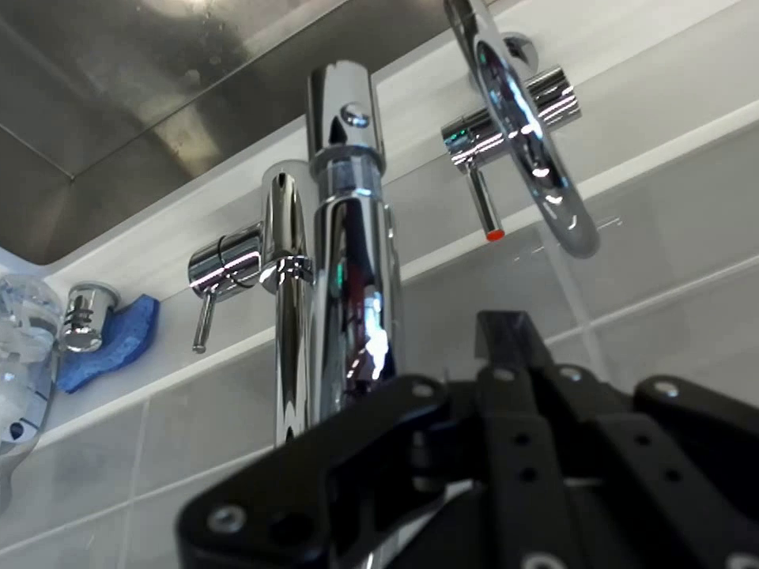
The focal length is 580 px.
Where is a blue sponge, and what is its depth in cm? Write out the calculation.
Location: (116, 340)
Opposite edges: (65, 392), (157, 300)
Apparent size = √((157 - 65)² + (392 - 300)²) = 130 px
Real size ≈ 12.7 cm
Distance from the camera = focal length × real size / apparent size = 580 × 12.7 / 130 = 56.7 cm
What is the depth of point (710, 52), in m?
0.448
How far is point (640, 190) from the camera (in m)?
0.421
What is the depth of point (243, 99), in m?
0.597
